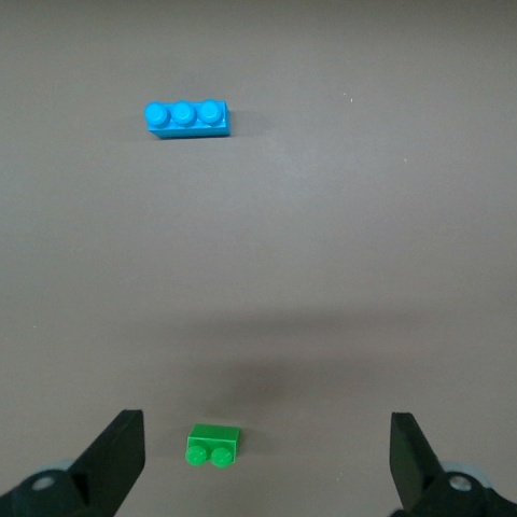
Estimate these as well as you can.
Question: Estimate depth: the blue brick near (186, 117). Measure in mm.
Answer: The depth is 482 mm.

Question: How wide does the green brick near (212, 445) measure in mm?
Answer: About 65 mm, judging by the image.

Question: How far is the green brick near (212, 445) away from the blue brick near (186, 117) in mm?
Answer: ~401 mm

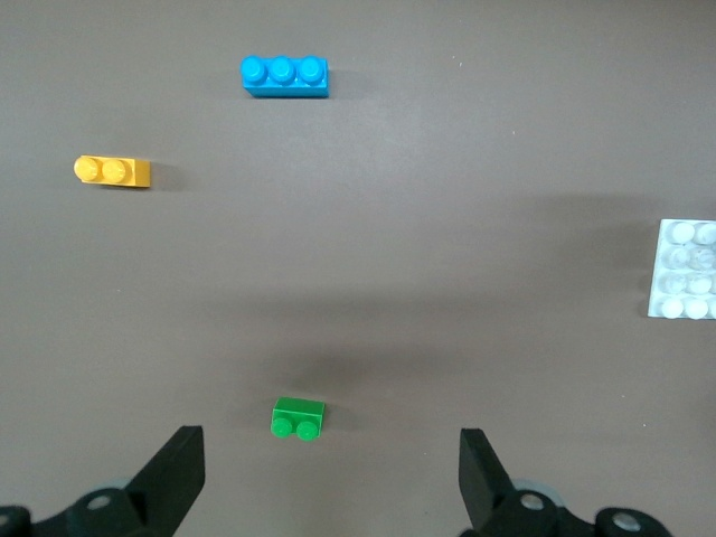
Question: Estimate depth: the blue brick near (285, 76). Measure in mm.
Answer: The depth is 467 mm.

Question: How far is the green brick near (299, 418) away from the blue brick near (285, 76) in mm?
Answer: ~401 mm

